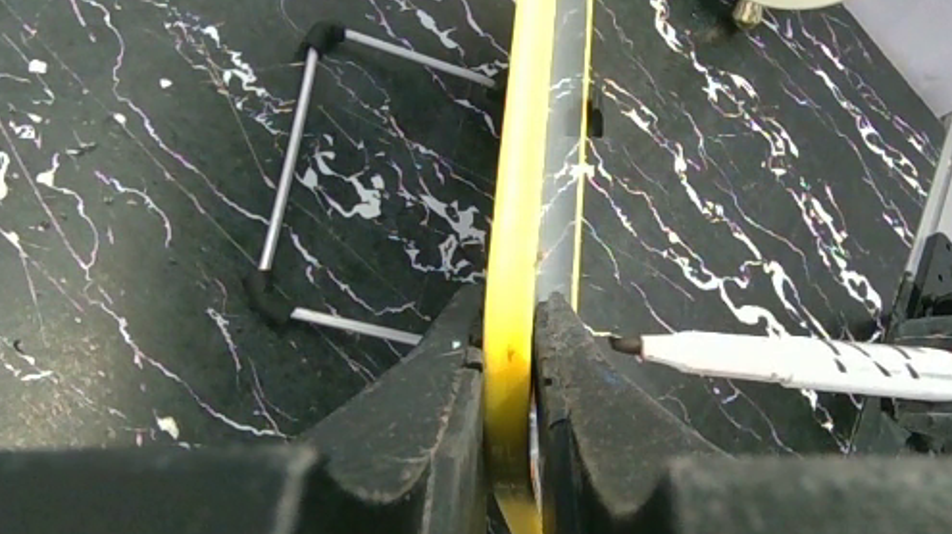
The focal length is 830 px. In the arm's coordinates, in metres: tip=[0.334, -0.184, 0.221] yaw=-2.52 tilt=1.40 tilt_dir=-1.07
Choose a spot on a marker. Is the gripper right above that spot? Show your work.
Marker: at (870, 369)
Where the gripper would land: (195, 475)
Gap right in the picture ≈ 0.063 m
Gap up in the picture ≈ -0.008 m (as if seen from straight overhead; perspective puts the point's pixel above the landing spot)
Picture right, in the arm's axes = (cos(yaw), sin(yaw)) = (cos(-2.52), sin(-2.52)) = (-0.813, -0.582)
Picture up, in the arm's axes = (-sin(yaw), cos(yaw)) = (0.582, -0.813)
Move = gap right × picture right + gap up × picture up = 0.063 × (-0.813, -0.582) + (-0.008) × (0.582, -0.813) = (-0.056, -0.030) m
Goal = tip + move = (0.334, -0.184) + (-0.056, -0.030) = (0.278, -0.214) m
Length of the move = √((-0.056)² + (-0.030)²) = 0.064 m
Lined up (within 0.02 m)? 0.064 ≥ 0.02, so no
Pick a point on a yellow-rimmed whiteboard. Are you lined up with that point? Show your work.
Yellow-rimmed whiteboard: at (547, 91)
Where the gripper would land: (195, 475)
Gap right in the picture ≈ -0.015 m (as if seen from straight overhead; perspective puts the point's pixel right of the landing spot)
Gap up in the picture ≈ 0.023 m
Picture right, in the arm's axes = (cos(yaw), sin(yaw)) = (cos(-2.52), sin(-2.52)) = (-0.813, -0.582)
Picture up, in the arm's axes = (-sin(yaw), cos(yaw)) = (0.582, -0.813)
Move = gap right × picture right + gap up × picture up = -0.015 × (-0.813, -0.582) + 0.023 × (0.582, -0.813) = (0.026, -0.010) m
Goal = tip + move = (0.334, -0.184) + (0.026, -0.010) = (0.360, -0.194) m
Length of the move = √(0.026² + (-0.010)²) = 0.028 m
Lined up (within 0.02 m)? 0.028 ≥ 0.02, so no
